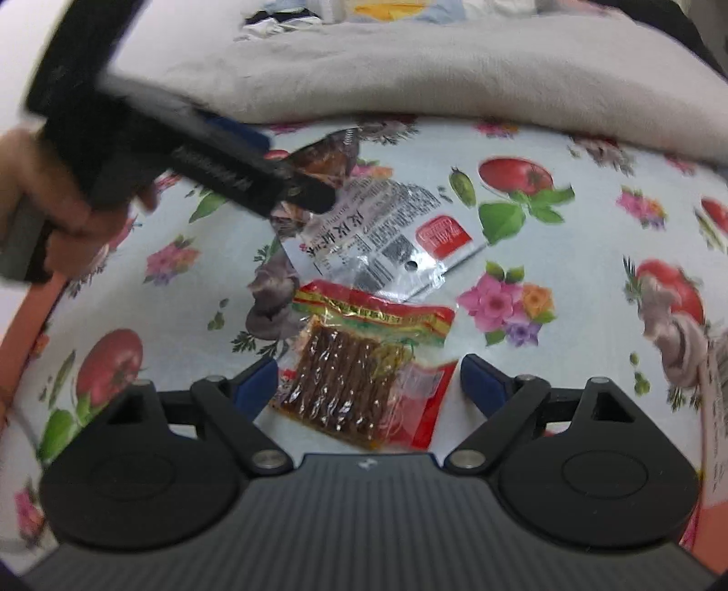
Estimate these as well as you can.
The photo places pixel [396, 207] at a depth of 8.8 in.
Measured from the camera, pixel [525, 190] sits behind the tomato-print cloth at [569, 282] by 2.6 in.
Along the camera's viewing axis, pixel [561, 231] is 8.5 in out.
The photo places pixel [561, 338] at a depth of 6.4 in.
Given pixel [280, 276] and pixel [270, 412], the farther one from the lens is pixel [280, 276].
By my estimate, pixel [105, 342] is 7.7 in from the camera.
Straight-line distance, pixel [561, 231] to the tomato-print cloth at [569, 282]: 2.0 in.
